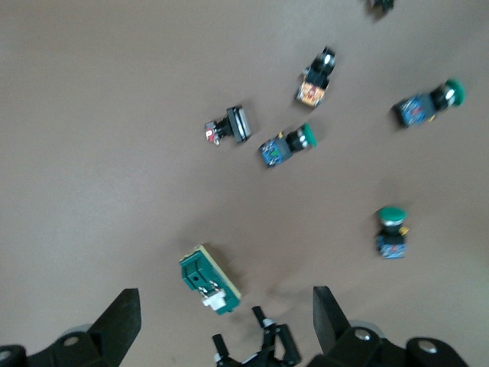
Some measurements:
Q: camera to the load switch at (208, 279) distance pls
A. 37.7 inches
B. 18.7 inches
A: B.
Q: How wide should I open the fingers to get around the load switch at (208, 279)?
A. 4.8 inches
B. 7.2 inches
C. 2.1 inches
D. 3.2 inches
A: C.
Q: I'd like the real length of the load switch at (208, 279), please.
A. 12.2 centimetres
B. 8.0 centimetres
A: A.
